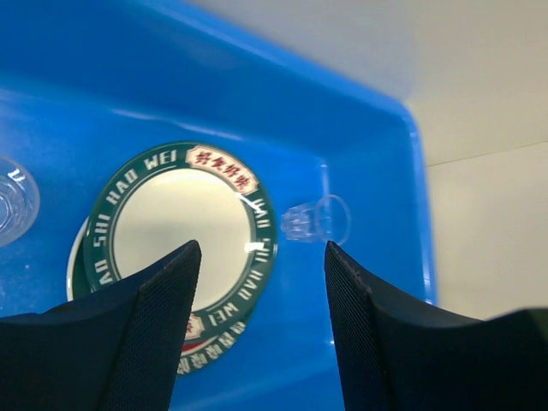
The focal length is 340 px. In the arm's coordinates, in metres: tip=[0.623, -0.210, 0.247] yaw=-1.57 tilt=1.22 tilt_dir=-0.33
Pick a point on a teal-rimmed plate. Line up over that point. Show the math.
Teal-rimmed plate: pixel (181, 232)
Going straight down, the gripper lands at: (119, 262)
Error right in the picture ≈ 0.056 m
Error up in the picture ≈ 0.033 m
Picture right, in the arm's axes = (cos(yaw), sin(yaw)) = (cos(-1.57), sin(-1.57)) = (0.001, -1.000)
Picture up, in the arm's axes = (-sin(yaw), cos(yaw)) = (1.000, 0.001)
Move = error right * picture right + error up * picture up = 0.056 * (0.001, -1.000) + 0.033 * (1.000, 0.001) = (0.033, -0.056) m
Target = tip + move = (0.623, -0.210) + (0.033, -0.056) = (0.656, -0.266) m
Distance to move = sqrt(0.033^2 + (-0.056)^2) = 0.065 m
Lined up to begin with (within 0.02 m)? 0.065 >= 0.02, so no
